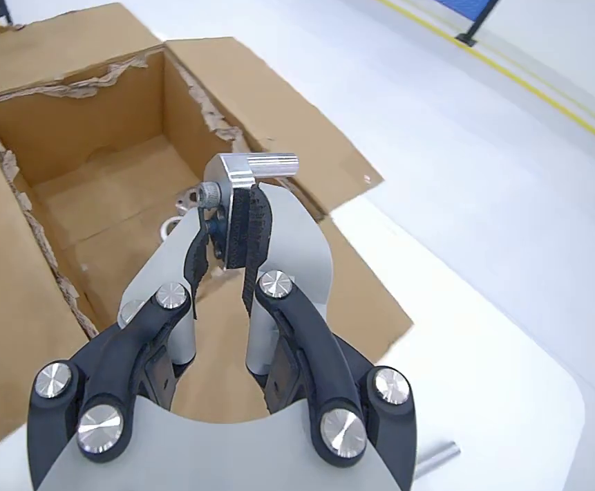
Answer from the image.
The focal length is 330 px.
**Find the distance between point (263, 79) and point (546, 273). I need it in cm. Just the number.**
166

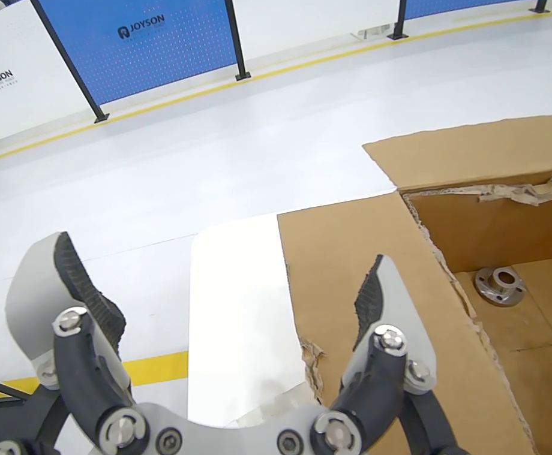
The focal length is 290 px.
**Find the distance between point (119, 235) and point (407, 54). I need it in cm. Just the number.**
268

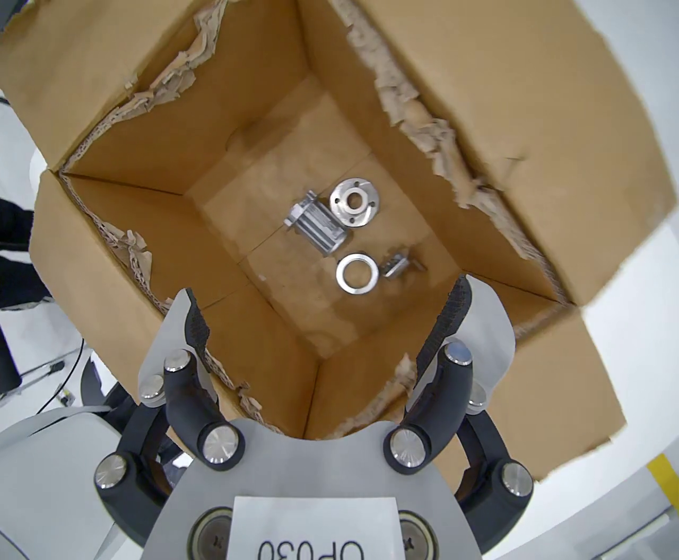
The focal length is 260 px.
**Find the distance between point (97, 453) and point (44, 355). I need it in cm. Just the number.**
118

